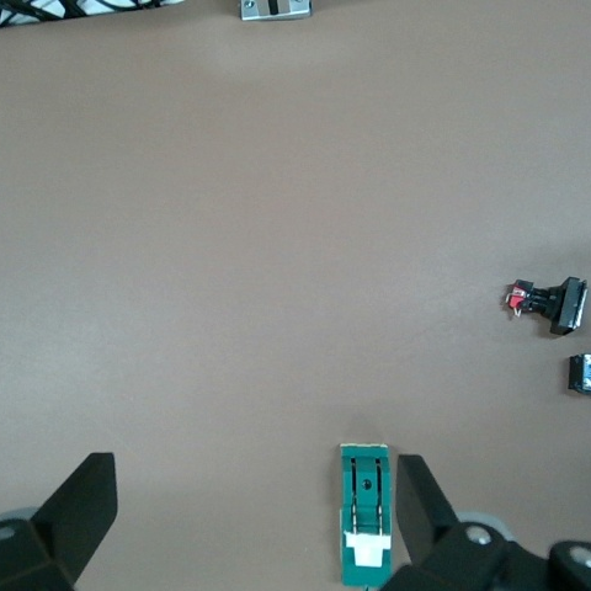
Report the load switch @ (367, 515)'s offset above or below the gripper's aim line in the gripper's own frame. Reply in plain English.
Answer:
Moving 6 inches down aligns it.
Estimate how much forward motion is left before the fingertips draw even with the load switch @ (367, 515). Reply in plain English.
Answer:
About 9 inches along the axis.
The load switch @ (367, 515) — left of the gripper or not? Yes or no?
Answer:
no
